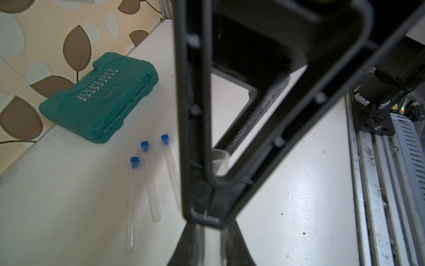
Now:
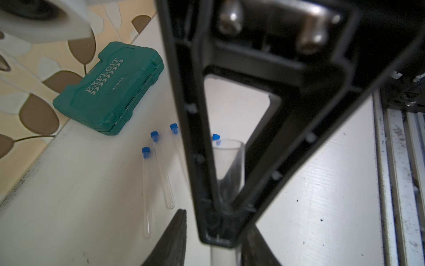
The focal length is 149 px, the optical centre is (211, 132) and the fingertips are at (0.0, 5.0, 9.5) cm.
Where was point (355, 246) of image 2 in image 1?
[335, 259]
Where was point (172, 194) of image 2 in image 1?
[159, 205]
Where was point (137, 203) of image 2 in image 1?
[121, 215]
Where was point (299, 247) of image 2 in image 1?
[283, 260]
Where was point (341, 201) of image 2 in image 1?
[322, 215]
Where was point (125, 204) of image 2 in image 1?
[107, 216]
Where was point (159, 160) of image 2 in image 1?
[148, 170]
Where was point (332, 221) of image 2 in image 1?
[314, 234]
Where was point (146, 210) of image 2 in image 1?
[130, 223]
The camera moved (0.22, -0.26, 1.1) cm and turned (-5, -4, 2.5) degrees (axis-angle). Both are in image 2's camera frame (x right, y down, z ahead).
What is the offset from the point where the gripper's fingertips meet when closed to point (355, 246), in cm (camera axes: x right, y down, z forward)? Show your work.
Match in image 1: (335, 259)
Lens distortion: small
Without the rotation = (335, 259) rotated by (5, 4, -2.5) degrees = (350, 239)
Shift in y = 239 - 246 = -7 px, too small to triangulate
Estimated depth ≈ 21.7 cm
Right of the camera ≈ 21.1 cm
Down from the camera ≈ 15.6 cm
From the fingertips = (right, down, depth) - fingertips = (21.1, 15.6, 21.7) - (0.0, 5.0, 9.5) = (21.1, 10.6, 12.2) cm
Would closing now pinch that exact spot? no
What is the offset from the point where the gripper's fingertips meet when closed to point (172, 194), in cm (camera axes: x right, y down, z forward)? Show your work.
Match in image 1: (159, 205)
Lens distortion: small
Without the rotation = (159, 205) rotated by (5, 4, -2.5) degrees = (175, 190)
Shift in y = 190 - 194 = -4 px, too small to triangulate
Estimated depth ≈ 28.4 cm
Right of the camera ≈ -7.5 cm
Down from the camera ≈ 10.9 cm
From the fingertips = (right, down, depth) - fingertips = (-7.5, 10.9, 28.4) - (0.0, 5.0, 9.5) = (-7.5, 5.9, 18.9) cm
Would closing now pinch that exact spot? no
